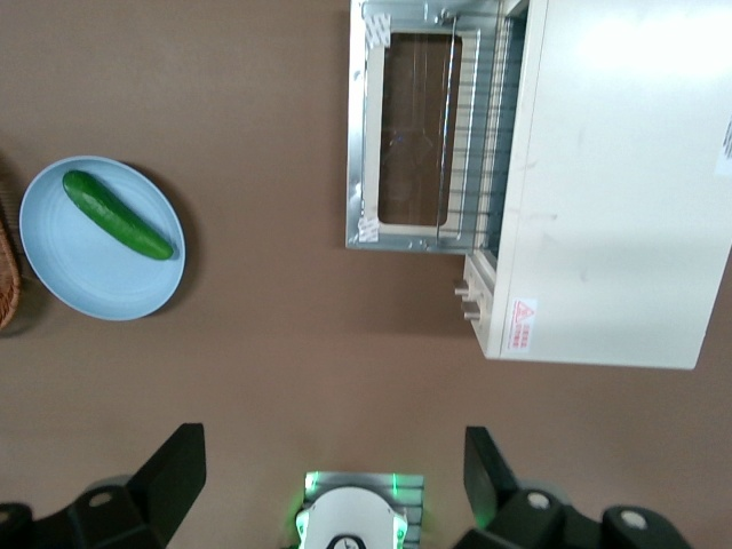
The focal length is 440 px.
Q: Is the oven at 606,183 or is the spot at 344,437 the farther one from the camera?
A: the spot at 344,437
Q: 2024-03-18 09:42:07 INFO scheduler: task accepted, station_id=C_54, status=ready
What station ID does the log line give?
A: Station ID C_54
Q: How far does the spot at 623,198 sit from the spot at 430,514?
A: approx. 24.2 inches
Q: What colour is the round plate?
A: The plate is light blue.
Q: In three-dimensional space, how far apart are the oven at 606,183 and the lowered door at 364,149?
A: approx. 10.9 inches
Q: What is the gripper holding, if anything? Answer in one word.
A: Nothing
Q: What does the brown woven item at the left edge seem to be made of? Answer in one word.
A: Wicker
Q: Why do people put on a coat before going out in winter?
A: A coat helps keep them warm in the cold air.
